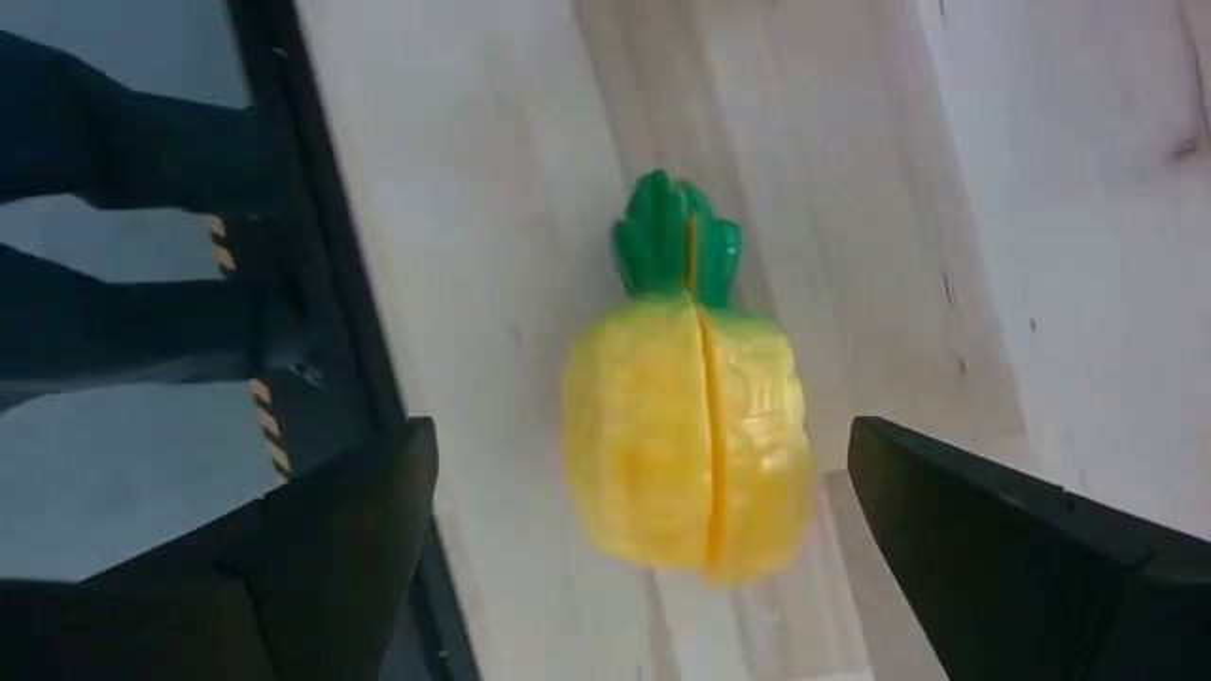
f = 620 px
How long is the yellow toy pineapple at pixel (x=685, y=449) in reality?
8.0 cm.
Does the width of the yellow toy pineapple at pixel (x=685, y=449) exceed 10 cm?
No.
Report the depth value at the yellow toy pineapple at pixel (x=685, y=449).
11.2 cm.
